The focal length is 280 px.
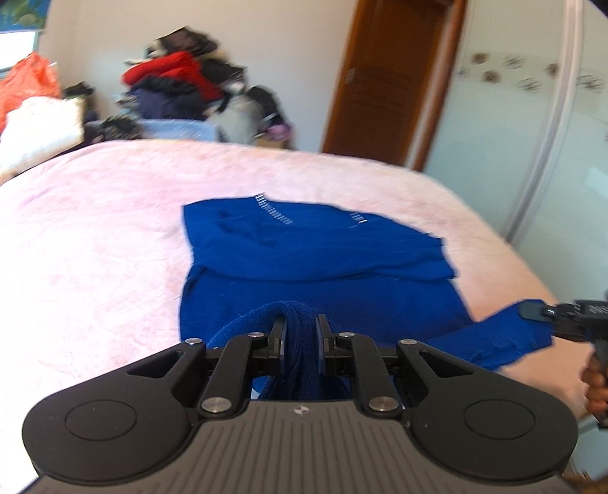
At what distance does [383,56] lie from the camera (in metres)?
2.056

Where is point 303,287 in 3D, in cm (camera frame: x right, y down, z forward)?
(0.2, 4.2, 35.6)

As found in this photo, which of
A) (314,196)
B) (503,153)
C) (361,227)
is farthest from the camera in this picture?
(503,153)

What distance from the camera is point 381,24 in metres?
1.857

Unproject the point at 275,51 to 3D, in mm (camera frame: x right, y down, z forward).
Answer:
(-223, -1718, 1965)

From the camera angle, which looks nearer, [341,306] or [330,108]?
[341,306]

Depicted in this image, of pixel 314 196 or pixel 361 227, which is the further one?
pixel 314 196

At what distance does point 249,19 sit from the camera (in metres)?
1.751

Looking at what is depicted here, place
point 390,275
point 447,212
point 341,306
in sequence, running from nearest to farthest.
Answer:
point 341,306 → point 390,275 → point 447,212

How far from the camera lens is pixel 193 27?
1.702 m

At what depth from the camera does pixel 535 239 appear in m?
0.783

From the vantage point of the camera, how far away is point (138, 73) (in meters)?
1.413

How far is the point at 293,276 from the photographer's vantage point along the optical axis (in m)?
0.365

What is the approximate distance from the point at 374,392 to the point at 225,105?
2.141m

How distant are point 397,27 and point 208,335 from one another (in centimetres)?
286.7

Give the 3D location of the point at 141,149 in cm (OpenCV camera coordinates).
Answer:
(-44.4, -29.1, 66.3)

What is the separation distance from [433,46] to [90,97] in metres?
3.292

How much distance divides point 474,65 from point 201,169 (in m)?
1.440

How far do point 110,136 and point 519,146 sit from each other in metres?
1.498

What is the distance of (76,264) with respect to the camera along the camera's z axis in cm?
28.8

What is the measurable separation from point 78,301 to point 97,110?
9.149 ft

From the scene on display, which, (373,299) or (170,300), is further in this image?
(373,299)

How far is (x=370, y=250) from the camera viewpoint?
0.446 m
